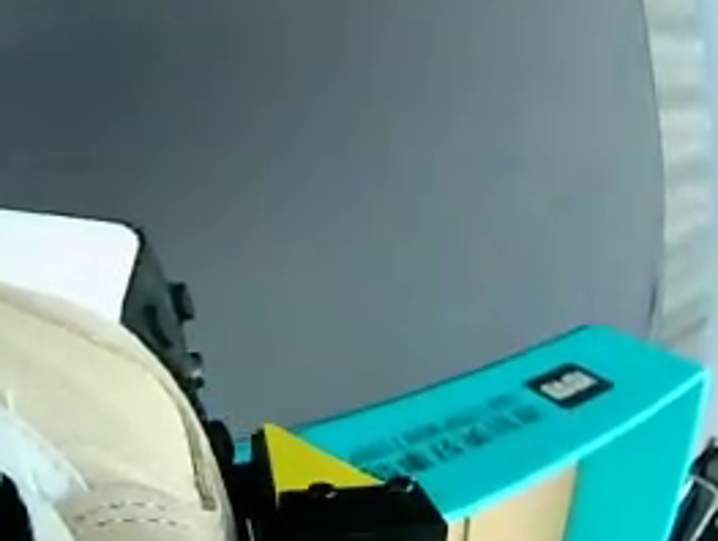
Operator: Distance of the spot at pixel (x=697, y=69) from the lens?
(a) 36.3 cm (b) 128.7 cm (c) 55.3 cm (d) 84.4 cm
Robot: c
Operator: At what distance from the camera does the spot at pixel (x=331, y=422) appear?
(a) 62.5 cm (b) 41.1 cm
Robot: b
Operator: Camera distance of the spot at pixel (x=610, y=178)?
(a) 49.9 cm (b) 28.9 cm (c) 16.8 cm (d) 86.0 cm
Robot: a
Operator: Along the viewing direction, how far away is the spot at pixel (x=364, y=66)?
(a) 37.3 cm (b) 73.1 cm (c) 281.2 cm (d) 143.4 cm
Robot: a
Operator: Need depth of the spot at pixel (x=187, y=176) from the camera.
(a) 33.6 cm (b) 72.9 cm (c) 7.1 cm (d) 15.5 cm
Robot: a
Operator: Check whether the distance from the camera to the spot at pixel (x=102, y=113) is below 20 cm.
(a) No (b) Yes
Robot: a
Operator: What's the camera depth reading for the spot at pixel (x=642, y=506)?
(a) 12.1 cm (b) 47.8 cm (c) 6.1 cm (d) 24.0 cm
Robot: b
